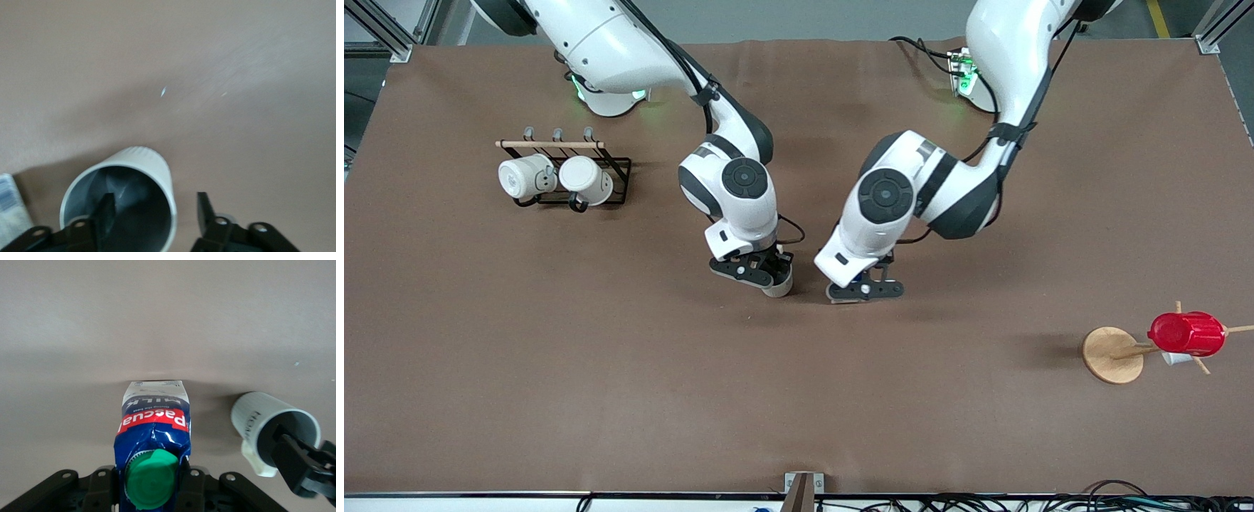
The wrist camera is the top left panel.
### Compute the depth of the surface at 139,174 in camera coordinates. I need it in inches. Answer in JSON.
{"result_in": 8.5}

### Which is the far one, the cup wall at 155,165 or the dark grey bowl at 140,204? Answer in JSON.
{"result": "dark grey bowl"}

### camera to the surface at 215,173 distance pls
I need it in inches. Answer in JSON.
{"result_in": 8.8}

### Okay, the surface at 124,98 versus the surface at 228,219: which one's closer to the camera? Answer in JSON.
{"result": "surface at 228,219"}

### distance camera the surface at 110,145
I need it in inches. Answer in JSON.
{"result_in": 8.8}

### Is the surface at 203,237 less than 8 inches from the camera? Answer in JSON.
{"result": true}

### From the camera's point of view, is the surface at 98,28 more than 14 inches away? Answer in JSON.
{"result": false}

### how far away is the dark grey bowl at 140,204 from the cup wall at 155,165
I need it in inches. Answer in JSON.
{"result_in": 2.9}

